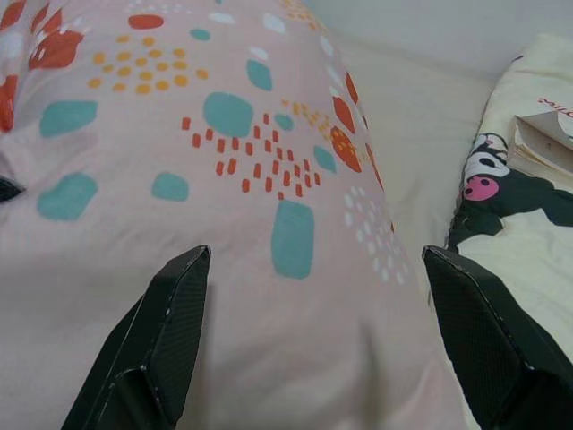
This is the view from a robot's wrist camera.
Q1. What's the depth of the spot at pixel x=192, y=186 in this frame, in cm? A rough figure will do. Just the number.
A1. 15

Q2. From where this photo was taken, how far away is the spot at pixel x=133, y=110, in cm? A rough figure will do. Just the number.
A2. 16

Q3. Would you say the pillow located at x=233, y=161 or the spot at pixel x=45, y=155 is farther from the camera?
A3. pillow located at x=233, y=161

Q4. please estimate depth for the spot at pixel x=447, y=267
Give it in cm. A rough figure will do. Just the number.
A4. 10

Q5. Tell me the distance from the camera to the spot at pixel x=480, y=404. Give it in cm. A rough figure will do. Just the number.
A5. 8

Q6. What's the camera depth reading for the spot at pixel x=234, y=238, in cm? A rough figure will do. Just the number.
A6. 15

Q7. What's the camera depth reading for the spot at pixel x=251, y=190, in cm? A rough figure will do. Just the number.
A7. 17

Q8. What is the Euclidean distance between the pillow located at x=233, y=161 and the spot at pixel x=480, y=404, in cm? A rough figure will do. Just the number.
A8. 13

